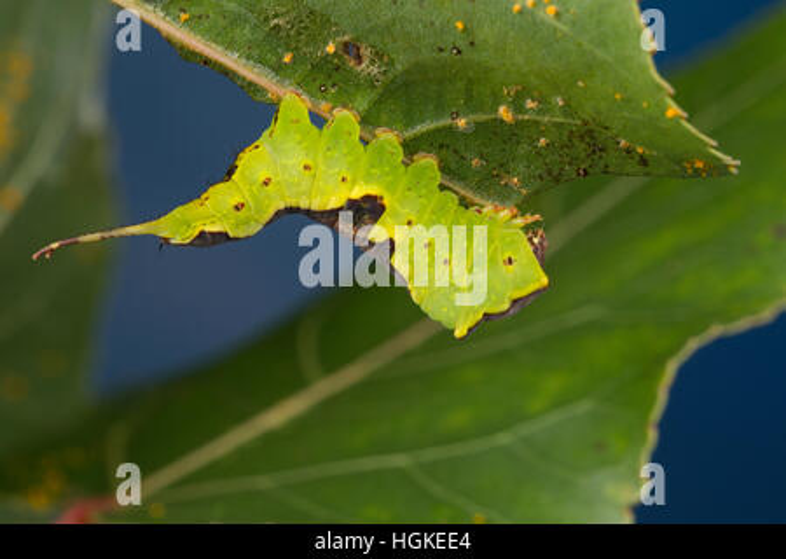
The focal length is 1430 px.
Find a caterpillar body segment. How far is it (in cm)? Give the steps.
Pixel: (400, 220)
Edges: (37, 252), (540, 266)
Apparent size = sqrt((540 - 37)**2 + (266 - 252)**2) = 503 px
Real size ~ 2.7 cm
Distance from the camera = focal length * real size / apparent size = 1430 * 2.7 / 503 = 7.7 cm
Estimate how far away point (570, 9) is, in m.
0.072
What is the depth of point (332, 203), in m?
0.077
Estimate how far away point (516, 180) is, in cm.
7.6
